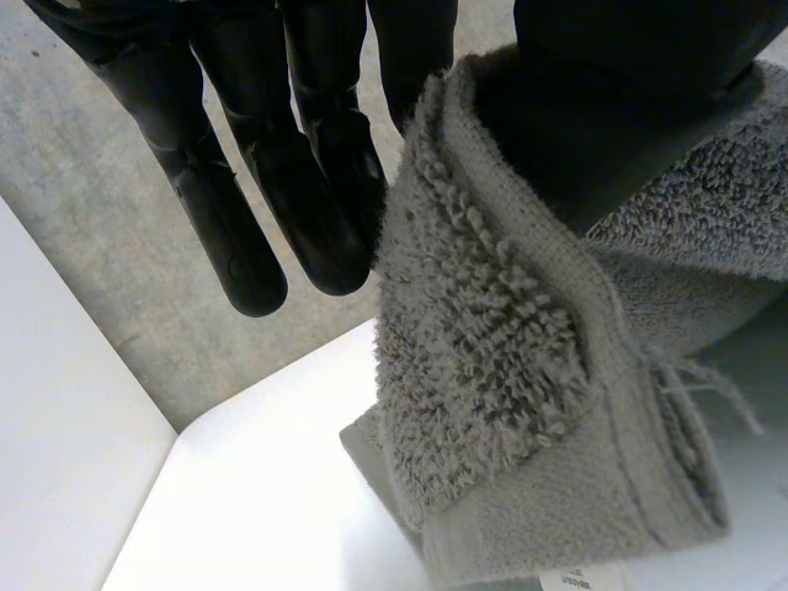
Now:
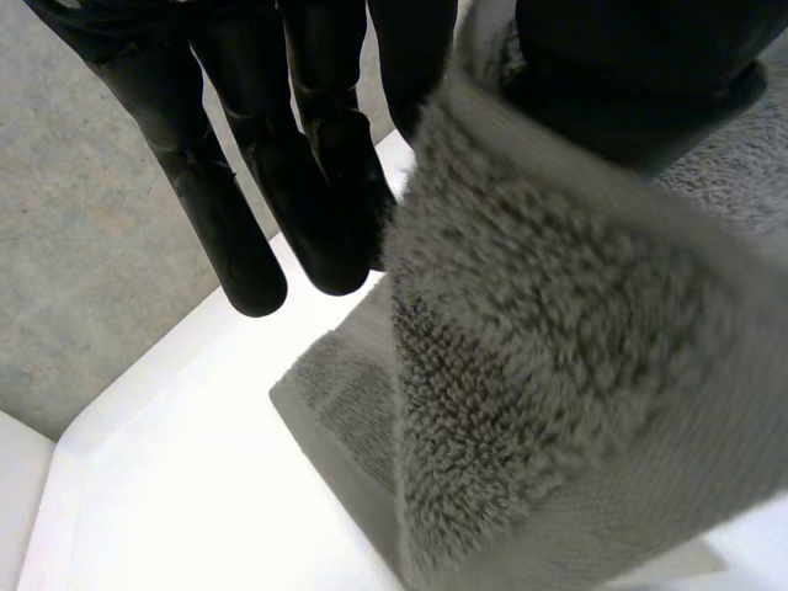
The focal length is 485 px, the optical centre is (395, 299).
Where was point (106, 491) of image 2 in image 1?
[210, 504]
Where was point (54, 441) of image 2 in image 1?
[177, 432]
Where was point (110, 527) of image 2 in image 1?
[205, 545]
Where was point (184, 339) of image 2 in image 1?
[315, 368]
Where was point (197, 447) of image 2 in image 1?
[309, 490]
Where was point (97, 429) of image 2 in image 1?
[217, 434]
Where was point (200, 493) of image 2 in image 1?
[303, 545]
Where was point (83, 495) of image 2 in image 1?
[188, 498]
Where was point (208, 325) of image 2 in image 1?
[343, 361]
